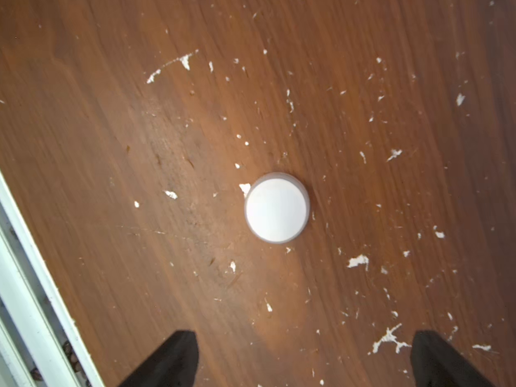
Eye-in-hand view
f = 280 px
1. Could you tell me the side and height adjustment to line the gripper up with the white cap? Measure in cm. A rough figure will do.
Needs 1cm left and 0cm up to point at the white cap.
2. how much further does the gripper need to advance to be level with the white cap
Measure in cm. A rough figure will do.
9cm ahead.
